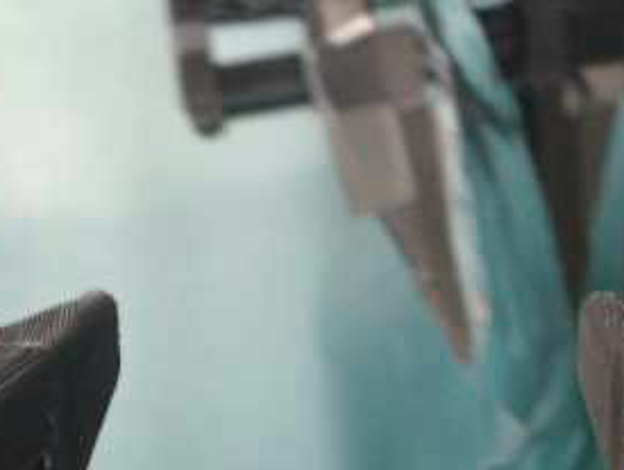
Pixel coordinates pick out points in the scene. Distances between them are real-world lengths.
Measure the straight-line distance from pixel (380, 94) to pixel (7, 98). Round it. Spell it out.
nineteen centimetres
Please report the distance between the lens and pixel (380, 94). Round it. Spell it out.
thirty-seven centimetres
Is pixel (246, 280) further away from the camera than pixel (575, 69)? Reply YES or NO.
YES
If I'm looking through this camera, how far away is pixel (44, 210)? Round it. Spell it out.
forty-nine centimetres
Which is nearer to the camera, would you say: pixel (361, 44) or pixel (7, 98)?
pixel (361, 44)
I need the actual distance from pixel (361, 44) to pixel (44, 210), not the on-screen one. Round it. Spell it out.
sixteen centimetres
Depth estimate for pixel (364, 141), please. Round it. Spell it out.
thirty-seven centimetres
